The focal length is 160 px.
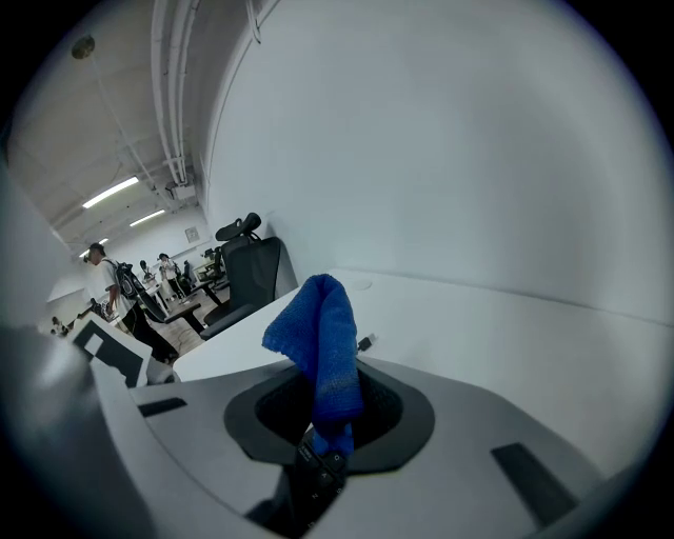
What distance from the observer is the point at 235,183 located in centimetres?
106.3

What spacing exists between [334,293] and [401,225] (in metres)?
0.326

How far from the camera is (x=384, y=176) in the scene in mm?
335

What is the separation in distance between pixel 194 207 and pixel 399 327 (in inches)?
217.78

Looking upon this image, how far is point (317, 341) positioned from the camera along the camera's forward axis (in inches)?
3.73

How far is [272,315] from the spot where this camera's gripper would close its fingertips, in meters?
0.335

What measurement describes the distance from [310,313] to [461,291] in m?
0.338

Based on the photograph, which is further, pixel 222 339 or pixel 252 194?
pixel 252 194

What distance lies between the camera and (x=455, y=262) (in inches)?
11.73

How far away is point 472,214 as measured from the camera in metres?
0.238

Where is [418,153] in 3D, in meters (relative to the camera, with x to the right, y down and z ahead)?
(0.174, -0.247, 0.259)

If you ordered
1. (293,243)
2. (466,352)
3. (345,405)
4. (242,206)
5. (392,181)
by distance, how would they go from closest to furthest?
(345,405), (466,352), (392,181), (293,243), (242,206)

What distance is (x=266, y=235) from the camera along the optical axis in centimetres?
97.3

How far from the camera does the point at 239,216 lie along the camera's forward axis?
4.214 ft

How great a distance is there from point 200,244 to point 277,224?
14.793 feet

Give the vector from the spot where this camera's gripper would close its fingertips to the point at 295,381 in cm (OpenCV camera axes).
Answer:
(-1.3, 0.3, -3.5)

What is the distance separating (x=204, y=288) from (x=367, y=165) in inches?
68.25

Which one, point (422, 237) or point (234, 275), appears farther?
point (234, 275)

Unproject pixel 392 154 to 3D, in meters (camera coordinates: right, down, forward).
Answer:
(0.131, -0.267, 0.297)

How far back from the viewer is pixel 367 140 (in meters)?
0.318

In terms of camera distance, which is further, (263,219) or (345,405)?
(263,219)

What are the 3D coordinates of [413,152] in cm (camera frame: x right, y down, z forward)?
(16.6, -25.3, 26.5)

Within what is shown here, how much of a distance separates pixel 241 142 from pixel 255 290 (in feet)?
3.122

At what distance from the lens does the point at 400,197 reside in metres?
0.333

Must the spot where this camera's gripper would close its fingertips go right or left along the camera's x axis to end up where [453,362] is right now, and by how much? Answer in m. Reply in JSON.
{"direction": "right", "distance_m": 0.165}

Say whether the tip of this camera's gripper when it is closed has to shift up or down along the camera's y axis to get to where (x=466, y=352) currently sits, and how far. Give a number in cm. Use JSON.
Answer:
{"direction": "down", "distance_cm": 5.7}

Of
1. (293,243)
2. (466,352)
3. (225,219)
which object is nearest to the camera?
(466,352)
